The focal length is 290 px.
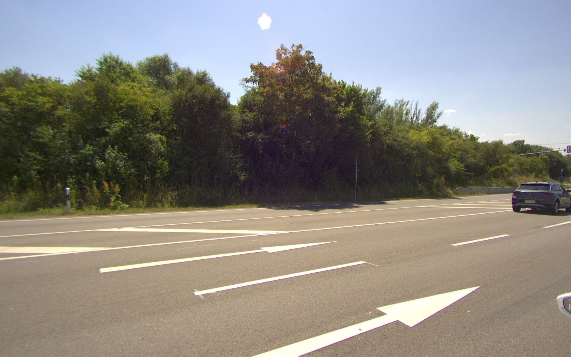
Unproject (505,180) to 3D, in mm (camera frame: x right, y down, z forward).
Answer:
(35852, -68, 48229)

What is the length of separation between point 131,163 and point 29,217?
19.7ft

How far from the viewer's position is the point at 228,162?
19.7 m

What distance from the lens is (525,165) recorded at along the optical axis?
65082 mm

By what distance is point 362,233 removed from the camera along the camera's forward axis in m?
7.83

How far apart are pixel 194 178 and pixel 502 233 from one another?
15.4 meters

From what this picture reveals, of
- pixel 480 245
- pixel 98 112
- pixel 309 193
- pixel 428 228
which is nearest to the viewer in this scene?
pixel 480 245

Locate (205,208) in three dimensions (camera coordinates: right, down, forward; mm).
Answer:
(-3954, 1266, 14078)

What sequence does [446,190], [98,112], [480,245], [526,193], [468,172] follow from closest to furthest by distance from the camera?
[480,245]
[526,193]
[98,112]
[446,190]
[468,172]

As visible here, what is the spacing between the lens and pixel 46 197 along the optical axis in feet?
43.4

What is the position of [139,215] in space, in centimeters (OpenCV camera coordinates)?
(-568, 129, 1122)

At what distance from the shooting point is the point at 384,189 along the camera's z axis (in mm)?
27050

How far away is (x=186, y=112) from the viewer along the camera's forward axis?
1821cm

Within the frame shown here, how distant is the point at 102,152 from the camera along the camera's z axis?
53.6ft

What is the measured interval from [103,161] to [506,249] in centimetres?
1675

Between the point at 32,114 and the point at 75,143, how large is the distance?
2.52 metres

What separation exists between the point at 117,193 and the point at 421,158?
26.6 metres

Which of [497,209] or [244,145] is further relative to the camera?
[244,145]

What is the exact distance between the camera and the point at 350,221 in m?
10.1

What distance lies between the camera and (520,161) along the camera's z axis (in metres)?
65.9

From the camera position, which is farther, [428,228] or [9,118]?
[9,118]

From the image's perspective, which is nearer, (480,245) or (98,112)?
(480,245)

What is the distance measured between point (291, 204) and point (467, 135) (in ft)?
164
